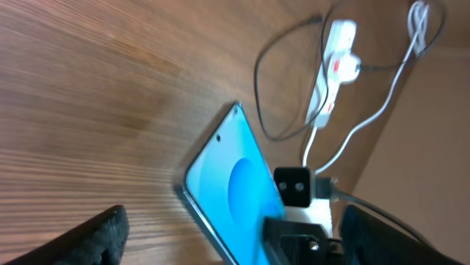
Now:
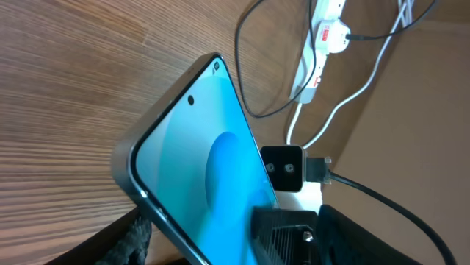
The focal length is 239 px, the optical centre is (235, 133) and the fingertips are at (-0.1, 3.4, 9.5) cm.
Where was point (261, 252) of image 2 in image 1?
[271, 252]
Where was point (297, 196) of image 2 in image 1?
[306, 211]
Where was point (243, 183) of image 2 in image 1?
[256, 198]
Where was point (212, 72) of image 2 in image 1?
[233, 117]
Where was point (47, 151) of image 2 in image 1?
[98, 167]
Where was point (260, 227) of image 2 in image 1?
[270, 233]
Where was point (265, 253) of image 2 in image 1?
[274, 254]
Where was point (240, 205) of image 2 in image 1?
[253, 214]
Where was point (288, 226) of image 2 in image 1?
[296, 235]
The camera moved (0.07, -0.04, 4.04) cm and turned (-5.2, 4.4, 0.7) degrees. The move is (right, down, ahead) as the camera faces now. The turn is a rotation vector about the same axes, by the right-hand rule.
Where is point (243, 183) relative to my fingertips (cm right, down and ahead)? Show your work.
In image 1: (256, 198)
Lens distortion: small
Corrected for the turn = (256, 198) rotated by (5.2, -4.4, -0.7) degrees = (238, 175)
Parallax in y = 175 − 183 = -8 px, too small to triangulate
Estimated depth ≈ 12.2 cm
Right of the camera = (x − centre x) × depth ÷ focal length = (243 − 235) × 12.2 ÷ 239 = 0.4 cm
Down from the camera = (y − centre y) × depth ÷ focal length = (183 − 133) × 12.2 ÷ 239 = 2.6 cm
Offset = (right, down, depth) − fingertips = (0.4, 2.6, 12.2) − (-0.1, 3.4, 9.5) = (0.5, -0.8, 2.7) cm
If I closed now, would that point be between the fingertips? no
